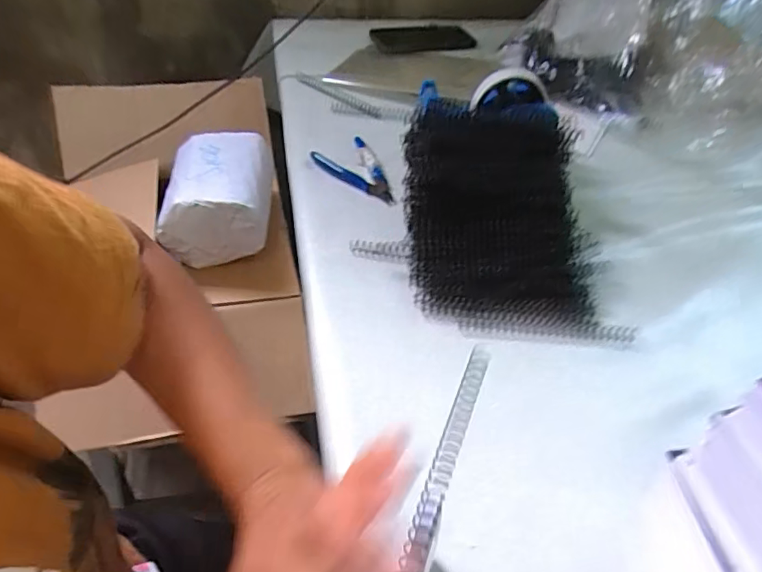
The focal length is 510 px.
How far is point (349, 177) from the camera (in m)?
0.576
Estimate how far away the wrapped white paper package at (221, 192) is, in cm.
65.3
